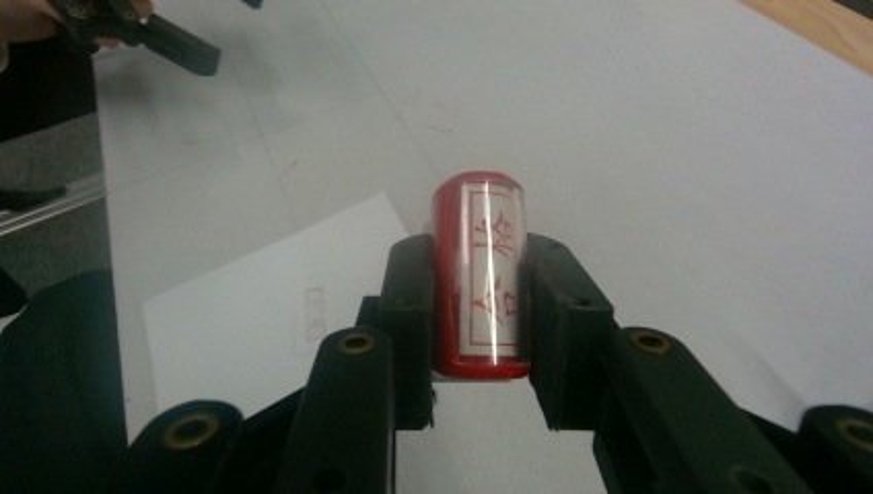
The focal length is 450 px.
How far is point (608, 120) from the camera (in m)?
0.298
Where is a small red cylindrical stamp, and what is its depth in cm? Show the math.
Pixel: (480, 233)
Endpoints: (479, 171), (482, 377)
Apparent size = sqrt((482 - 479)**2 + (377 - 171)**2) = 206 px
True size ~ 4.4 cm
Distance = focal length * true size / apparent size = 450 * 4.4 / 206 = 9.6 cm
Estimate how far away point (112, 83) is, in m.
0.355
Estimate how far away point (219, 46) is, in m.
0.374
